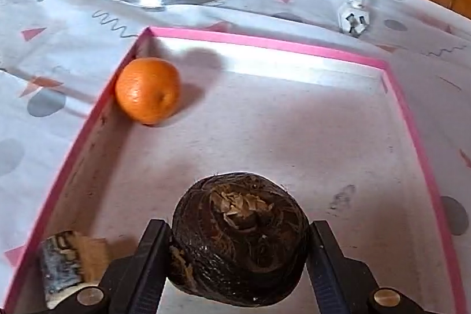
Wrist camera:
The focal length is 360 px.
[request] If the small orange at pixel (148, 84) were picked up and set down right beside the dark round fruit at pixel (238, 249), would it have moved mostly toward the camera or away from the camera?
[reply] Toward the camera
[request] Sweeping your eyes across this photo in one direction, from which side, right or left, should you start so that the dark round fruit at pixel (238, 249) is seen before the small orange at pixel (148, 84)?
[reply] Right
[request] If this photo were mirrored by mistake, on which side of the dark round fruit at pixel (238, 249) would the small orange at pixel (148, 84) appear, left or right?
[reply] Right
